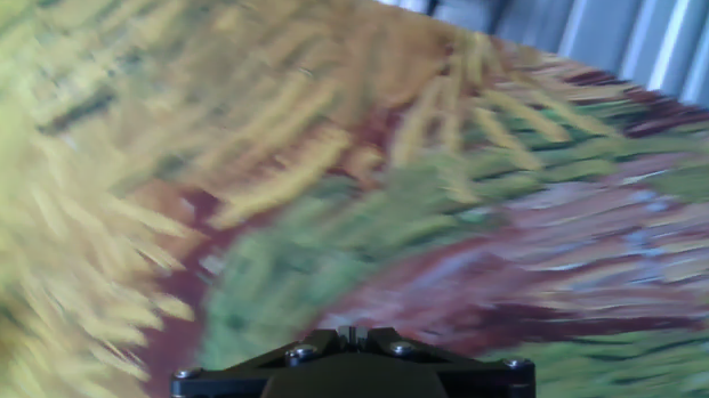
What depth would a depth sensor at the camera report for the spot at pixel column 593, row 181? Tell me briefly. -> 0.313 meters, roughly.
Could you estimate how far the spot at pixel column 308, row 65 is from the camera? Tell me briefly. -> Somewhere near 0.329 meters.
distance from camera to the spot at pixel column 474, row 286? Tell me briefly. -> Approximately 0.322 meters.
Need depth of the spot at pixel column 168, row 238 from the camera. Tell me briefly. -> The spot at pixel column 168, row 238 sits about 0.340 meters away.
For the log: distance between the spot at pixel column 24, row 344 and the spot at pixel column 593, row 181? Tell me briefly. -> Roughly 0.385 meters in a straight line.
